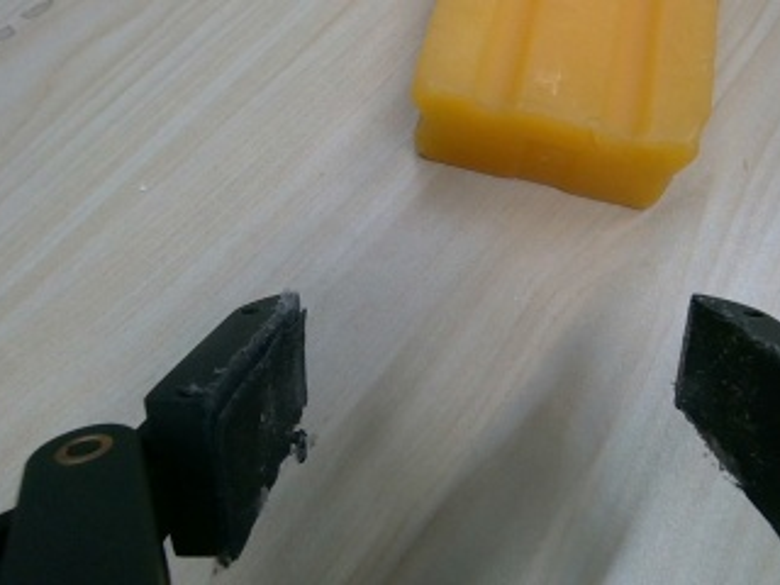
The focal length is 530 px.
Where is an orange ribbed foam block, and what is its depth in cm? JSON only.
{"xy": [569, 93], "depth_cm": 12.5}
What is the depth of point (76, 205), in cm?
14.5
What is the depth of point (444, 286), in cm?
14.1
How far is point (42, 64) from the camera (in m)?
0.160
